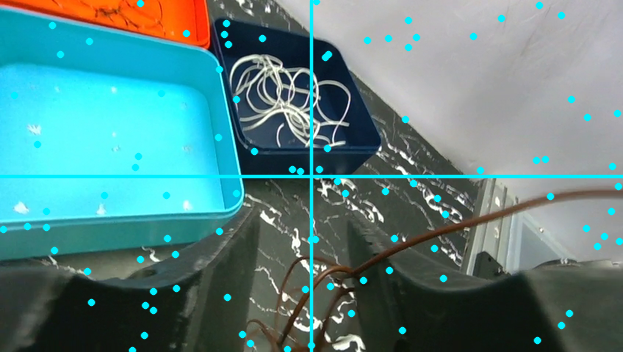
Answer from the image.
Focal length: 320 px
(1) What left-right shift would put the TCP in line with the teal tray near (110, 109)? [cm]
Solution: Just about 18.5cm to the left.
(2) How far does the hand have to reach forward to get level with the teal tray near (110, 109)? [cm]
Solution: 16.2cm or so.
